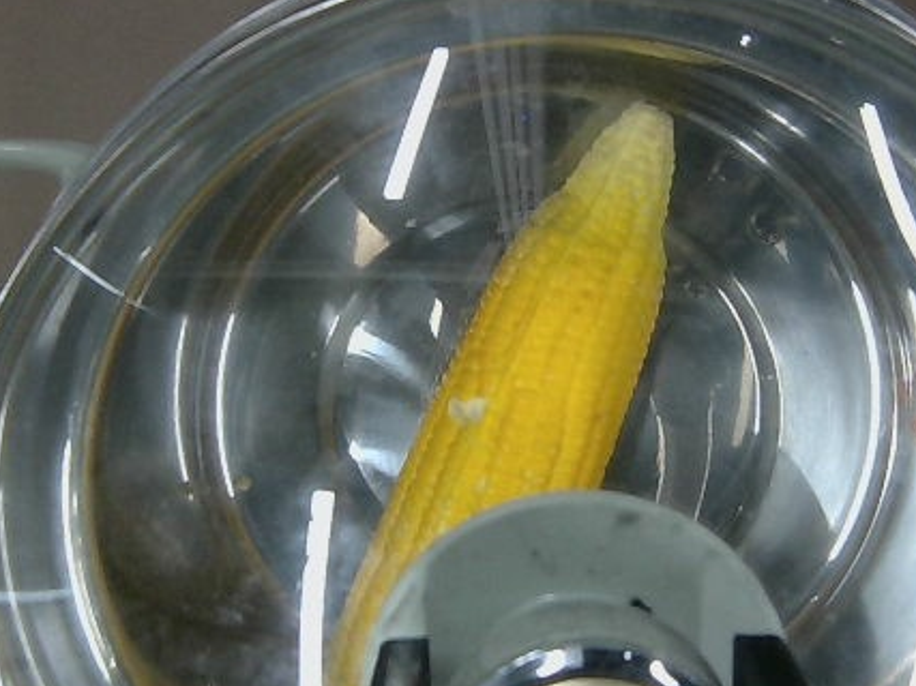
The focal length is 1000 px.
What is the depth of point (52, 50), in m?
0.308
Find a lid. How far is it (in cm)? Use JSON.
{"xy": [910, 391], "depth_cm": 25.6}
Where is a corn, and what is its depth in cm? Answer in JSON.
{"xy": [528, 412], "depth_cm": 23.8}
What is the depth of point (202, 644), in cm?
24.3
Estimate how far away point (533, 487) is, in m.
0.240
